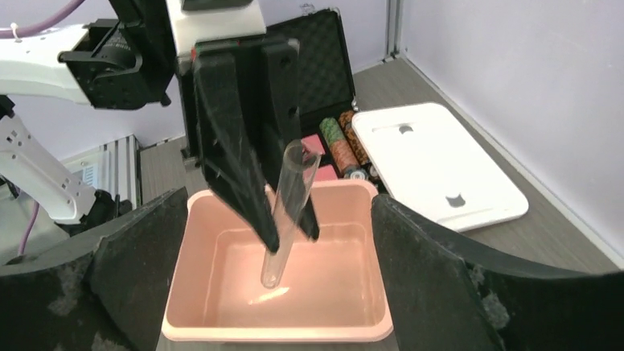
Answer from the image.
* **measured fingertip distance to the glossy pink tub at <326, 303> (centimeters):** 44.8
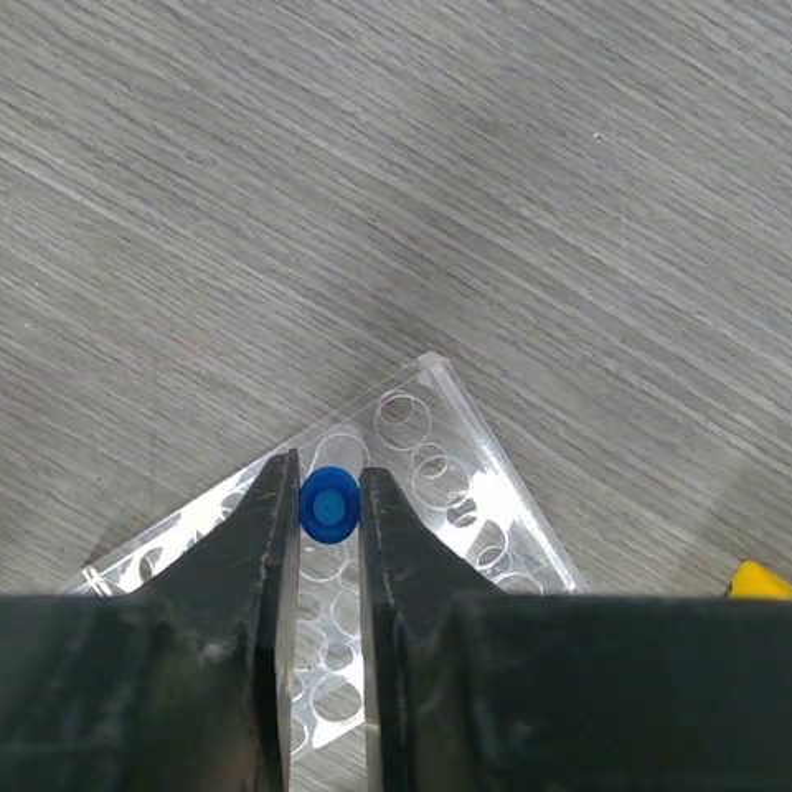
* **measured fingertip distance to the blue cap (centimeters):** 2.0
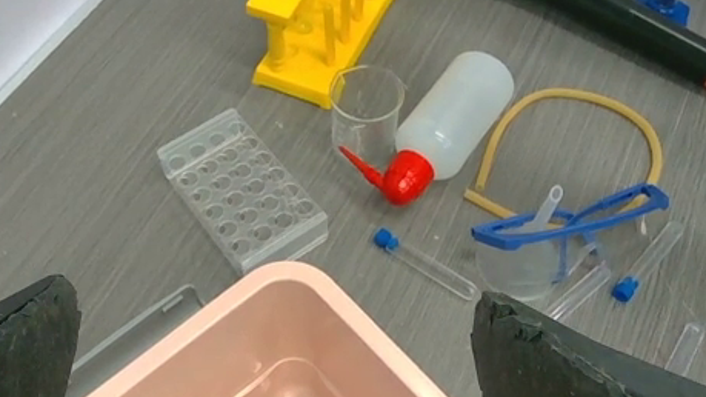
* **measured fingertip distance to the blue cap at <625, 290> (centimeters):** 42.0
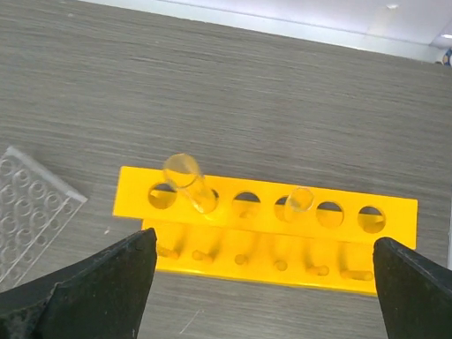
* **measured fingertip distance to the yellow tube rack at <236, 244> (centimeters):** 20.9
